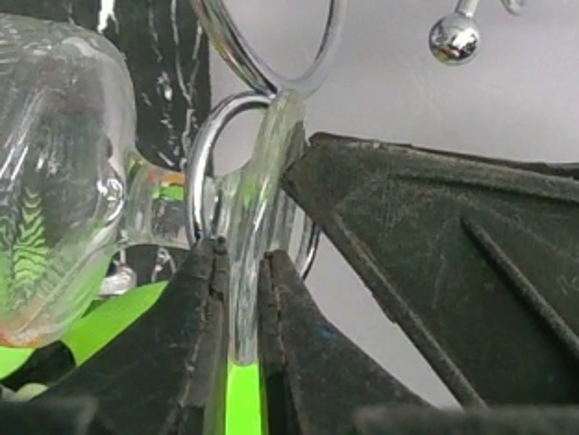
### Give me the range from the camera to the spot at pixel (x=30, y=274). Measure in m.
0.158

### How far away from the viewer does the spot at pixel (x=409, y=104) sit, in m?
0.540

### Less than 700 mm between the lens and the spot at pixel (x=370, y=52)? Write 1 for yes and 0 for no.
1

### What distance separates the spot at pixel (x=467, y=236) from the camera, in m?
0.150

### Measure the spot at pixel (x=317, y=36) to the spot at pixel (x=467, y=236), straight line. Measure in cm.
42.5

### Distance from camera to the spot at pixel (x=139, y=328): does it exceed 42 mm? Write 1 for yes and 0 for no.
1

